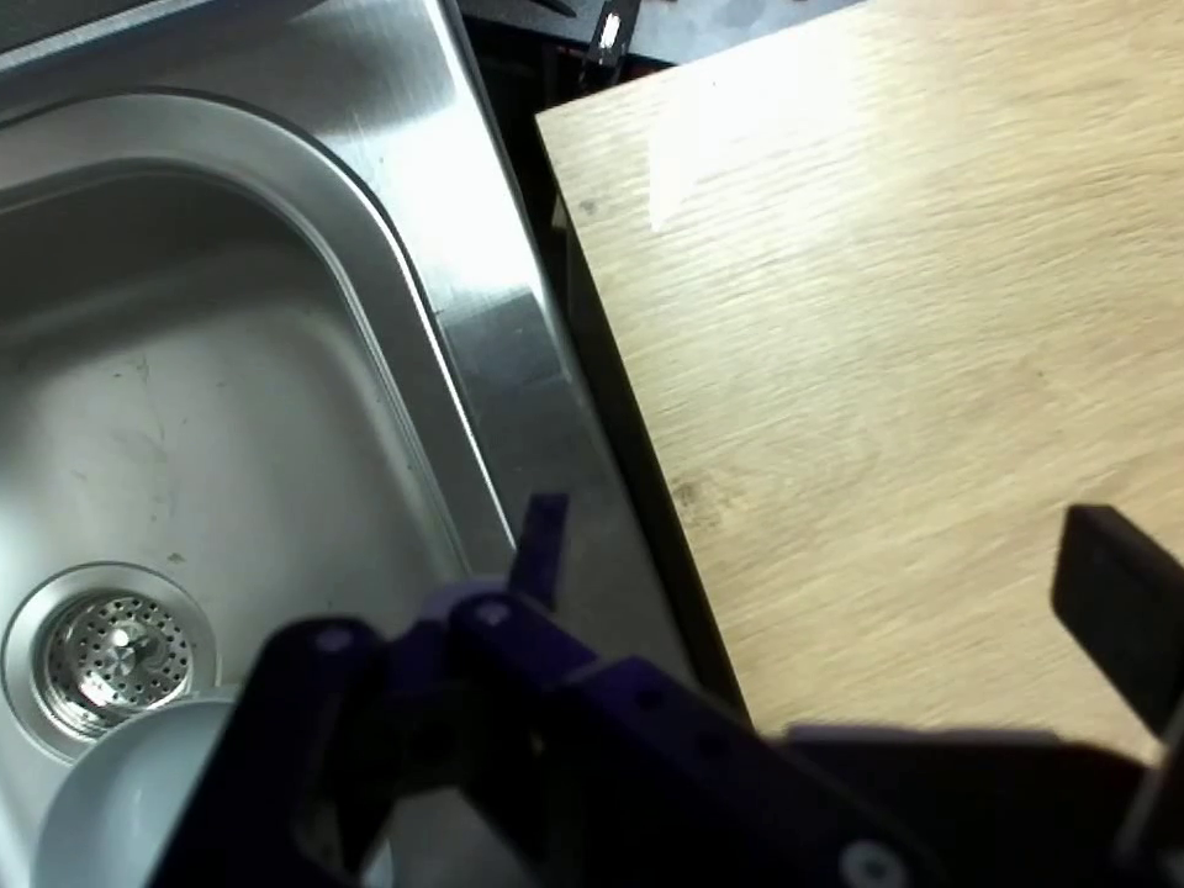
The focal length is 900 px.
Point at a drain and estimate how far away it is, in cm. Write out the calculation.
Position in the image: (107, 651)
Opposite edges: (7, 694), (191, 602)
Size in pixels = sqrt((191 - 7)^2 + (694 - 602)^2) = 206 px
Real size: about 11.3 cm
Distance = focal length * real size / size in pixels = 900 * 11.3 / 206 = 49.4 cm
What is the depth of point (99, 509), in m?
0.501
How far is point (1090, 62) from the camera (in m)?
0.375
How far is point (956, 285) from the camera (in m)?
0.372
